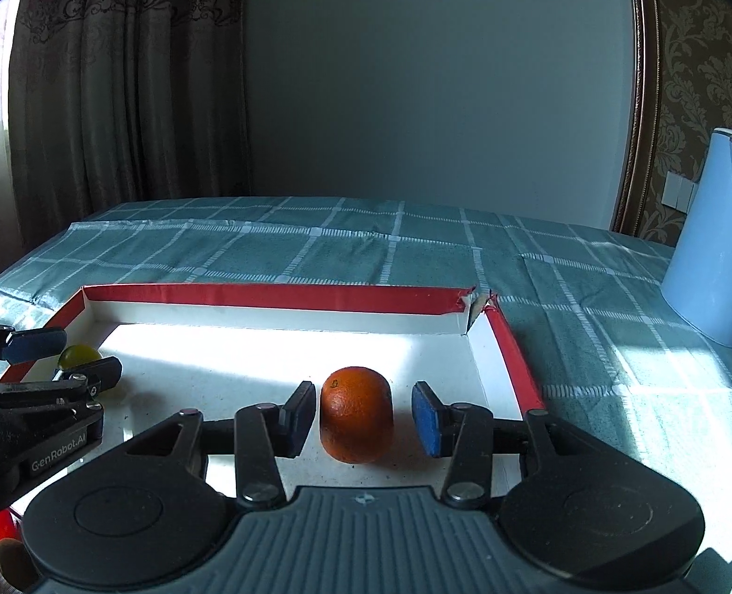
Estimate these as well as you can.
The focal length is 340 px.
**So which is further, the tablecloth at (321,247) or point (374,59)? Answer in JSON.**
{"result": "point (374,59)"}

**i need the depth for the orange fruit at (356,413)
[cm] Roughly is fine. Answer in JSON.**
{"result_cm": 12}

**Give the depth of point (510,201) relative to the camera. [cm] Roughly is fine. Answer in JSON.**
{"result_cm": 92}

